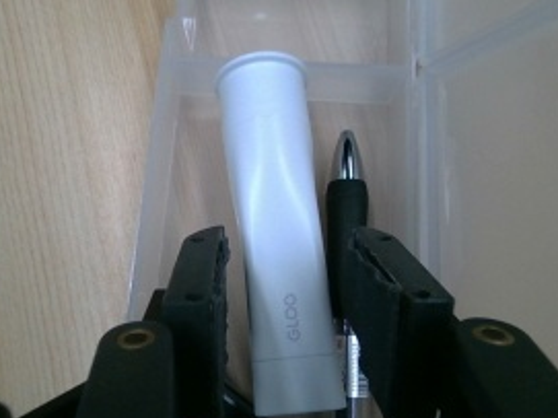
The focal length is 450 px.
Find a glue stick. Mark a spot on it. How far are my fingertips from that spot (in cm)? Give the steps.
Where the fingertips would meet: pixel (283, 256), depth ~ 11.2 cm
Glue stick: pixel (279, 239), depth ~ 9.8 cm
Ahead = object depth - fingertip depth = 9.8 - 11.2 = -1.4 cm
Right of the fingertips ~ -0.2 cm
Down from the fingertips ~ -0.4 cm
Distance = sqrt(ahead**2 + right**2 + down**2) = sqrt((-1.4)**2 + (-0.2)**2 + (-0.4)**2) = 1.5 cm
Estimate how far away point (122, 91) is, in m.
0.146
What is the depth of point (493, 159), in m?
0.137
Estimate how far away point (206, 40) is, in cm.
14.9
